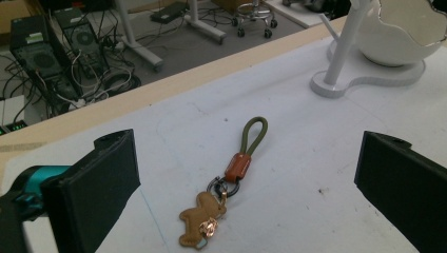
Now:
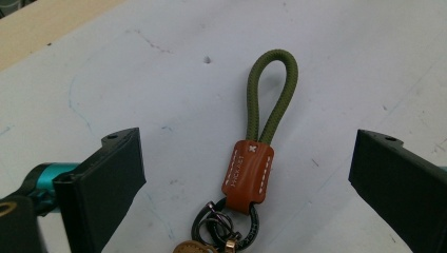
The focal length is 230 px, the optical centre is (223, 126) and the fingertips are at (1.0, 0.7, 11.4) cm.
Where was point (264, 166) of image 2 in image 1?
[245, 163]
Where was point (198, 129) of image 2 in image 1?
[217, 148]
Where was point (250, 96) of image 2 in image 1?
[243, 135]
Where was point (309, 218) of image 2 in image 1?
[266, 193]
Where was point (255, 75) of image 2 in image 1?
[247, 126]
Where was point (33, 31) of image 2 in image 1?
[142, 98]
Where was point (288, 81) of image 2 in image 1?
[262, 130]
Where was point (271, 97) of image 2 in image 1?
[255, 138]
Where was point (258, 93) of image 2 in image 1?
[248, 135]
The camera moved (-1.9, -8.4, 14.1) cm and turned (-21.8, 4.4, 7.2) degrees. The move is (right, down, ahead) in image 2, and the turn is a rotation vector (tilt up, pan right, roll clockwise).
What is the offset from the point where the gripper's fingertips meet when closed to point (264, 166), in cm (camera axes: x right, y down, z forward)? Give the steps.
In image 1: (245, 163)
Lens distortion: small
Corrected for the turn = (245, 163) rotated by (21.8, -4.4, -7.2) degrees = (226, 73)
Shift in y = 73 − 166 = -93 px
Pixels from centre = 73 − 126 = -53 px
Depth = (focal length × move down − pixels from centre × move ahead) / shift = (230 × (-8.4) − (-53) × 14.1) / (-93) = (-1932 − (-747.3)) / (-93) = -1184.7 / (-93) = 12.7 cm
Right of the camera = (x − centre x) × depth / focal length = (264 − 223) × 12.7 / 230 = 2.3 cm
Down from the camera = (y − centre y) × depth / focal length = (166 − 126) × 12.7 / 230 = 2.2 cm
Offset = (right, down, depth) − fingertips = (2.3, 2.2, 12.7) − (1.0, 0.7, 11.4) = (1.3, 1.5, 1.3) cm
Would the fingertips close on that exact spot? maybe
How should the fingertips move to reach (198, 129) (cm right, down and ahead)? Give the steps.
In image 1: (217, 148)
Lens distortion: small
Corrected for the turn = (217, 148) rotated by (21.8, -4.4, -7.2) degrees = (196, 60)
Shift in y = 60 − 129 = -69 px
Pixels from centre = 60 − 126 = -66 px
Depth = (focal length × move down − pixels from centre × move ahead) / shift = (230 × (-8.4) − (-66) × 14.1) / (-69) = (-1932 − (-930.6)) / (-69) = -1001.4 / (-69) = 14.5 cm
Right of the camera = (x − centre x) × depth / focal length = (198 − 223) × 14.5 / 230 = -1.6 cm
Down from the camera = (y − centre y) × depth / focal length = (129 − 126) × 14.5 / 230 = 0.2 cm
Offset = (right, down, depth) − fingertips = (-1.6, 0.2, 14.5) − (1.0, 0.7, 11.4) = (-2.6, -0.5, 3.1) cm
Would the fingertips close on that exact spot? no
